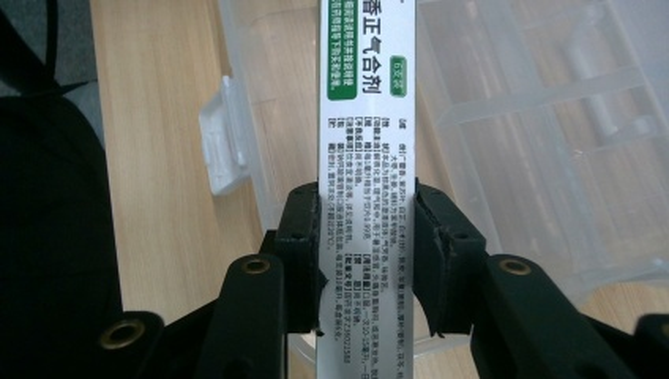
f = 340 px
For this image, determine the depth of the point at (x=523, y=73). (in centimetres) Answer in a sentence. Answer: The depth of the point at (x=523, y=73) is 35 centimetres.
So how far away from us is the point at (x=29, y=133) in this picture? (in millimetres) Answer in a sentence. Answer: The camera is separated from the point at (x=29, y=133) by 348 millimetres.
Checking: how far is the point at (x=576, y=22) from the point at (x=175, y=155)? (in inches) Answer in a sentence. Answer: The estimated distance from the point at (x=175, y=155) to the point at (x=576, y=22) is 17 inches.
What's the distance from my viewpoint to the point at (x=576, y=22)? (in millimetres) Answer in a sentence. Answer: The distance from the camera to the point at (x=576, y=22) is 364 millimetres.
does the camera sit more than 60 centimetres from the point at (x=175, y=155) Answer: No
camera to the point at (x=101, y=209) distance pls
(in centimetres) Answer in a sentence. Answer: The point at (x=101, y=209) lies at roughly 34 centimetres from the camera.
